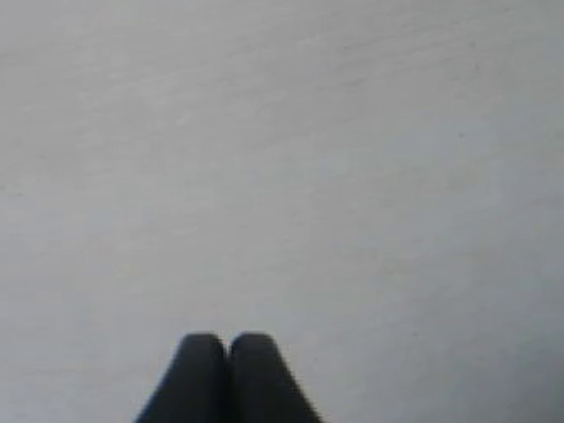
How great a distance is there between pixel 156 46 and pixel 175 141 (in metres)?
0.037

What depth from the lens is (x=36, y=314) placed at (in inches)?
9.05

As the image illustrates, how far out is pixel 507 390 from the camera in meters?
0.222

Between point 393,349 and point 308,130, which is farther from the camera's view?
point 308,130

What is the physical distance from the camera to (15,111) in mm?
258

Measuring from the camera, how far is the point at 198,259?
0.778 feet

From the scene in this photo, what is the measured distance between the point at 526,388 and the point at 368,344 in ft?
0.135

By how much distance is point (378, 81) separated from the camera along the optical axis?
0.263 meters

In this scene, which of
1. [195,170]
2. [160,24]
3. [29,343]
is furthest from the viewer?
[160,24]

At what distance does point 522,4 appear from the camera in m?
0.275

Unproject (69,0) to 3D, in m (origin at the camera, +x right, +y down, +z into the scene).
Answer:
(-0.073, -0.072, 0.277)

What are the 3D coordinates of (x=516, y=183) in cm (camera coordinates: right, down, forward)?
(6.8, -0.8, 24.7)

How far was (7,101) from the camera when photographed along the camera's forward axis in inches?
10.23

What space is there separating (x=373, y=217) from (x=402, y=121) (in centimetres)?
3.4

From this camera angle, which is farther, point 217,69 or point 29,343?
point 217,69

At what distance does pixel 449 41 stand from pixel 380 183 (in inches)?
2.24

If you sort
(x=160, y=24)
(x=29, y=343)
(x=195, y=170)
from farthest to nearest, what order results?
(x=160, y=24), (x=195, y=170), (x=29, y=343)

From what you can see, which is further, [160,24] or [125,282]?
[160,24]

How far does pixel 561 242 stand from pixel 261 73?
0.103 meters

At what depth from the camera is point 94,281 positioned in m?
0.234

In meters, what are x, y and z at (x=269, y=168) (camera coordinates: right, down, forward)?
(-0.004, -0.013, 0.250)

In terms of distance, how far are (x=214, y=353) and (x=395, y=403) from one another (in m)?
0.122

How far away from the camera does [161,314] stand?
0.230m
